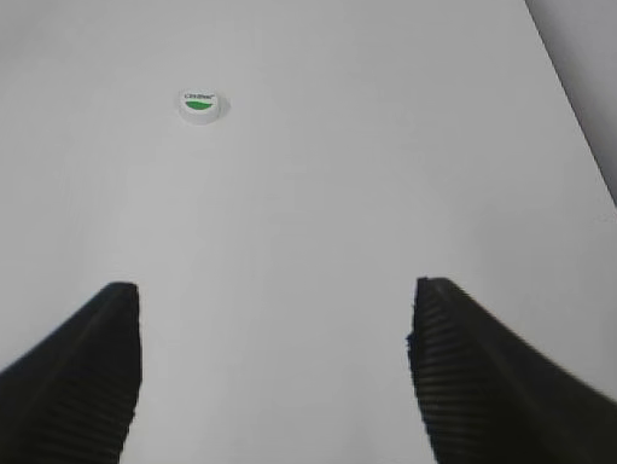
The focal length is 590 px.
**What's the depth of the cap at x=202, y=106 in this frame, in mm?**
459 millimeters

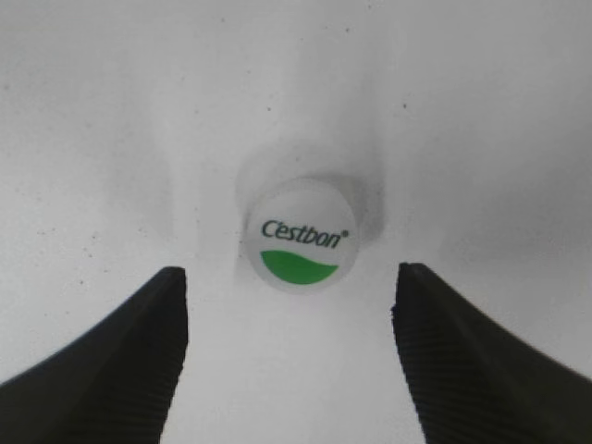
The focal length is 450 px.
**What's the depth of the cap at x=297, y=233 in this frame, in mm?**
113 millimeters

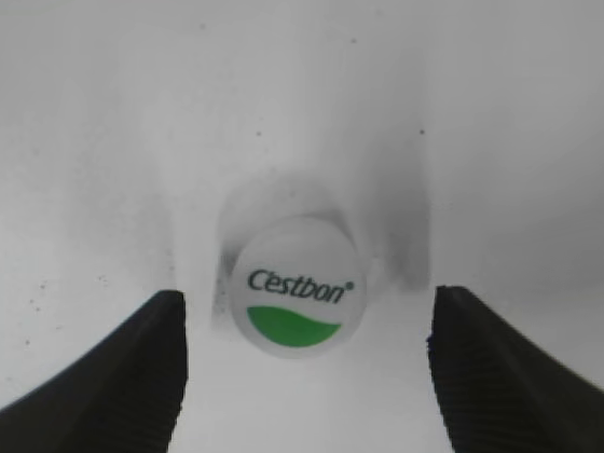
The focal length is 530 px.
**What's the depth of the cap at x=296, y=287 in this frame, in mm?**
109 millimeters

